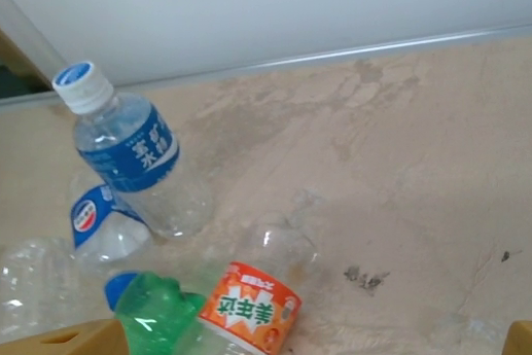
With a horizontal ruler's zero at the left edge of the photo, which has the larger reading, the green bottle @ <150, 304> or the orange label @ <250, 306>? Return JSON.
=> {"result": "the orange label"}
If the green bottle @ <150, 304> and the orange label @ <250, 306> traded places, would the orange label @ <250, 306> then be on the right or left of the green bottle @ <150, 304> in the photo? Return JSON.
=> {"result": "left"}
